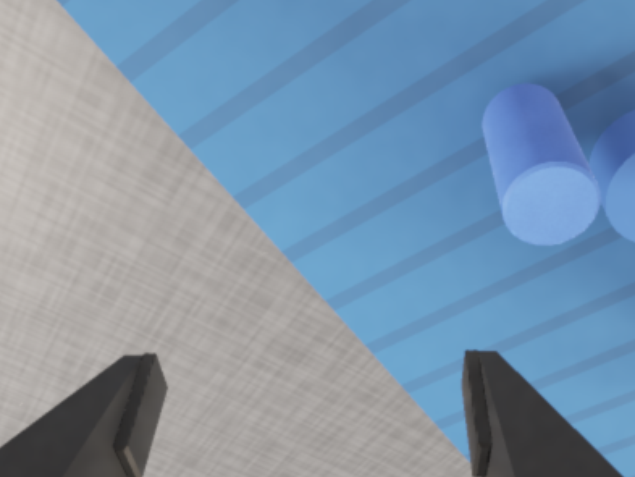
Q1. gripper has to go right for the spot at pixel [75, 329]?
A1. no

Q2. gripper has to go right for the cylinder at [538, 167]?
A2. yes

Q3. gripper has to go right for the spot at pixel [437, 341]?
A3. yes

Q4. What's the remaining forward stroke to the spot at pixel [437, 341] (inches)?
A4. ~5.7in

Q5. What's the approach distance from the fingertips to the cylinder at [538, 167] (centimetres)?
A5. ~9.6cm

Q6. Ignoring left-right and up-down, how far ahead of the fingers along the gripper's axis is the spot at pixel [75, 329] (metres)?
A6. ~0.152m

